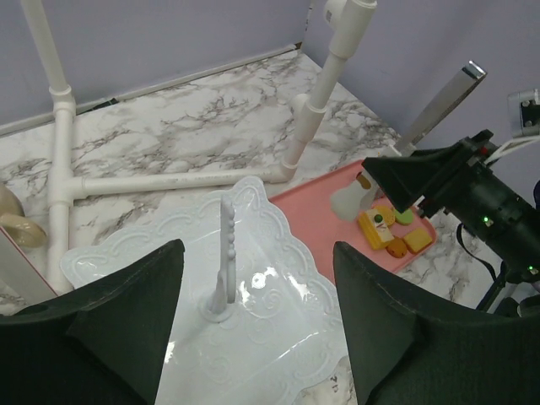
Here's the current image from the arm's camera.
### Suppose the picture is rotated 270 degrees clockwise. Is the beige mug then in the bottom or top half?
bottom

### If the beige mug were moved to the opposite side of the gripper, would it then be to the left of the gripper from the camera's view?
no

